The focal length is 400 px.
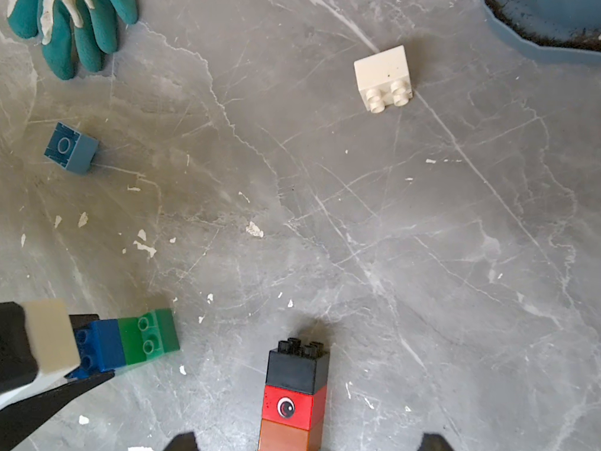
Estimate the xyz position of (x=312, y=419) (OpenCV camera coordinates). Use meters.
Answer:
(0.007, 0.109, 0.239)

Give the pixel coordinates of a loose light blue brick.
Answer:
[70,148]

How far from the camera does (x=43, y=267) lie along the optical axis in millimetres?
364

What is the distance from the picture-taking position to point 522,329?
238 millimetres

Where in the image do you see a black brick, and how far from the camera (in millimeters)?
(297,366), 241 millimeters

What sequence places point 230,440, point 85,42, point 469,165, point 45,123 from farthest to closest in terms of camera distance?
1. point 45,123
2. point 85,42
3. point 230,440
4. point 469,165

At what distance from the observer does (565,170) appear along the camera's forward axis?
24.4 centimetres

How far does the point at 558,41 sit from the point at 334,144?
5.83 inches

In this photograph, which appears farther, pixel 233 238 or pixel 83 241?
pixel 83 241

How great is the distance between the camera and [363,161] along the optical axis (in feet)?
0.931

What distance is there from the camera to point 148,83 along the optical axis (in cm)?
35.5

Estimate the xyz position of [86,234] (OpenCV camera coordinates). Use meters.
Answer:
(-0.189, 0.008, 0.353)

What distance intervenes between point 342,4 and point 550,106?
0.162 meters

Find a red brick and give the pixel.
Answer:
(294, 403)

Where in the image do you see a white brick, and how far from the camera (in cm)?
[387, 77], 25.1 cm

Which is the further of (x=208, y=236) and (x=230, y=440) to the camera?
(x=208, y=236)

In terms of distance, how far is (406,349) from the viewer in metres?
0.256

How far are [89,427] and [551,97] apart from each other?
1.336 ft

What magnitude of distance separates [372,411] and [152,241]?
0.208 m

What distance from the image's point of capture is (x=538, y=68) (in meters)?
0.258

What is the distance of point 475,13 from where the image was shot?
27.6 cm
